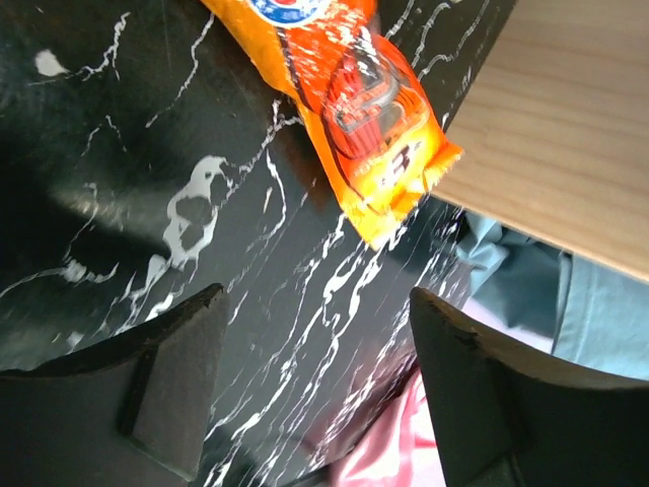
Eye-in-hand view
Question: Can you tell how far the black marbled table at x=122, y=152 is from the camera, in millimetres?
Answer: 114

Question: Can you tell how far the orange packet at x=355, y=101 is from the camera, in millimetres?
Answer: 134

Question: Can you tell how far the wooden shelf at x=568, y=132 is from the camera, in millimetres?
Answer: 242

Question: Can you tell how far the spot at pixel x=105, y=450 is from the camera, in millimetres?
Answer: 68

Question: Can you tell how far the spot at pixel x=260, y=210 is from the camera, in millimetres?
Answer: 170

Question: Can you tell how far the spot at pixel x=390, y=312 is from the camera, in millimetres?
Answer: 368

